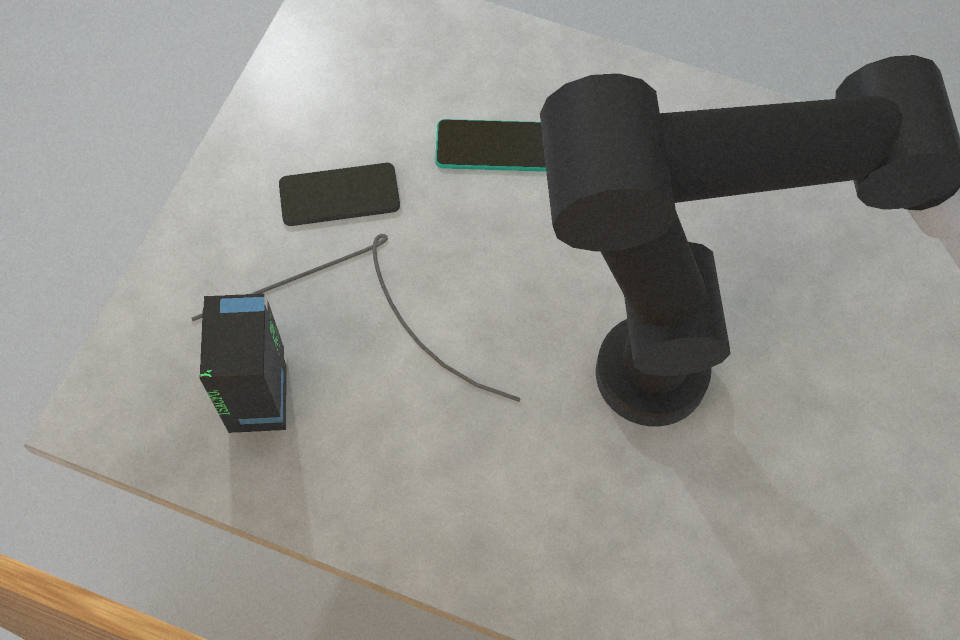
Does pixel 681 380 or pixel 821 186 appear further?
pixel 821 186

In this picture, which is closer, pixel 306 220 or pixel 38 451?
pixel 38 451

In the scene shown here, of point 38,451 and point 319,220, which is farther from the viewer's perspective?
point 319,220

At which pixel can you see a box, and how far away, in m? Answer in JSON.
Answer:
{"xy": [243, 362], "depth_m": 1.218}

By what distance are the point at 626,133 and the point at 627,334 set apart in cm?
48.2

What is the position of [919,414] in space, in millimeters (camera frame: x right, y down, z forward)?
(506, 109, 1375)

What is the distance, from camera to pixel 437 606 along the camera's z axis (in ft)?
4.19

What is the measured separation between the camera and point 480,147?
1.51m

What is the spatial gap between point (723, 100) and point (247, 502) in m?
0.79

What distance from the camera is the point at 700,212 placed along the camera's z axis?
1487 millimetres

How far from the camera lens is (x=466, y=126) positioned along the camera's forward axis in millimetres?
1529

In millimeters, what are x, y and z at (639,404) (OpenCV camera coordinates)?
(179, 95, 1339)

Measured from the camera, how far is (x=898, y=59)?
1.10 m

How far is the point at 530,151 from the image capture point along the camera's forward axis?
4.965 feet

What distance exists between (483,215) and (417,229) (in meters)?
0.08

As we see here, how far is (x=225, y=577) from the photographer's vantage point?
198.0cm

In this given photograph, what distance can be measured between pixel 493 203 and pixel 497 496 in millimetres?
378

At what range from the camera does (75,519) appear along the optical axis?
2020mm
